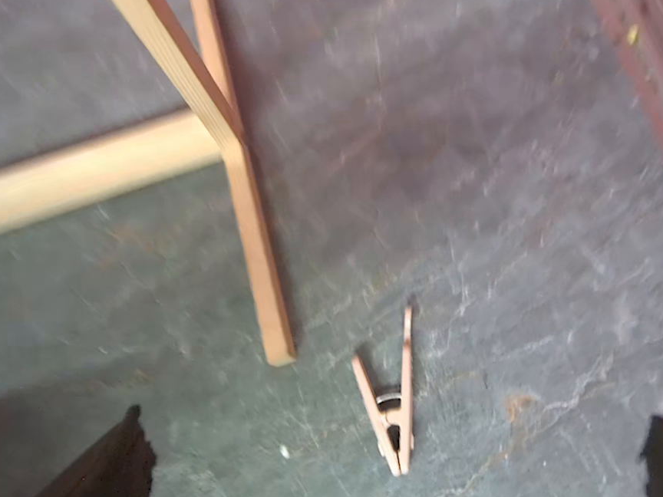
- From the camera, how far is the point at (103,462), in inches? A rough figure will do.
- About 4in.
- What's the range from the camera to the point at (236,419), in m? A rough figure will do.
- The point at (236,419) sits about 0.32m away.
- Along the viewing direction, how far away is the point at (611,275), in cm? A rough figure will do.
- Approximately 30cm.
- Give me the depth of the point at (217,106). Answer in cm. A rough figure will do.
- Its depth is about 29cm.
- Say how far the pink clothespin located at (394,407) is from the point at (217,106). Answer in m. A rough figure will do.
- That's roughly 0.18m.
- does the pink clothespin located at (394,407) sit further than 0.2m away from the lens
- yep
